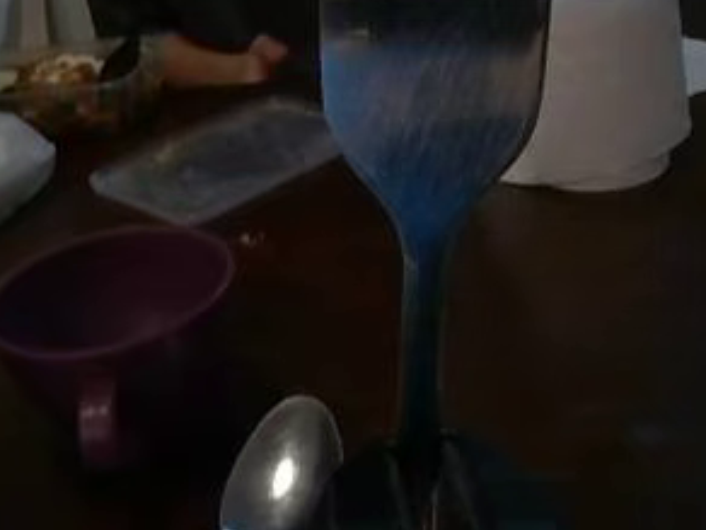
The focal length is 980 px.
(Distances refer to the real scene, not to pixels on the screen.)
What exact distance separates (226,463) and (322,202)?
0.230 meters

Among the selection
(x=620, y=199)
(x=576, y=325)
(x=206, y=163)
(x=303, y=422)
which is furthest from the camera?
(x=206, y=163)

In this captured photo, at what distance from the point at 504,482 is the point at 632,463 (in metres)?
0.262

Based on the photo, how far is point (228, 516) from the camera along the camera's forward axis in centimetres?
31.1

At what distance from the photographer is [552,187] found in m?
0.532

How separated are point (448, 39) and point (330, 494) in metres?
0.049

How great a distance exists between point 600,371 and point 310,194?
23.6 cm

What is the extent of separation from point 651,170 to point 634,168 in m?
0.012

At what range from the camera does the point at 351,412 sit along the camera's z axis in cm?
37.6

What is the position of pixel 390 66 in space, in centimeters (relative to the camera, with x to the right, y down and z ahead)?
(0.4, -2.0, 10.5)

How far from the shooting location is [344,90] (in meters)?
0.105

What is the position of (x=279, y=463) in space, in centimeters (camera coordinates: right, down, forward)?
(-2.4, 6.5, 31.7)

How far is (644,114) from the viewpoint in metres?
0.506

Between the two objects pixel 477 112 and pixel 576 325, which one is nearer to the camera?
pixel 477 112

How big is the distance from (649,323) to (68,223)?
33.9 centimetres

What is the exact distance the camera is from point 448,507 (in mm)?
90

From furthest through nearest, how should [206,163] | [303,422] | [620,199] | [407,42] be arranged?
[206,163]
[620,199]
[303,422]
[407,42]

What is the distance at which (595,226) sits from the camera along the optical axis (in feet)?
1.608

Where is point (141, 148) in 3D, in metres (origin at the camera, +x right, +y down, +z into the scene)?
(-0.143, -0.077, 0.663)

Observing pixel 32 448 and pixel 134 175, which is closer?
pixel 32 448

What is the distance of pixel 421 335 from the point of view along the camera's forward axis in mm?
104

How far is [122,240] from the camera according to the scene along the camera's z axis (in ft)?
1.308
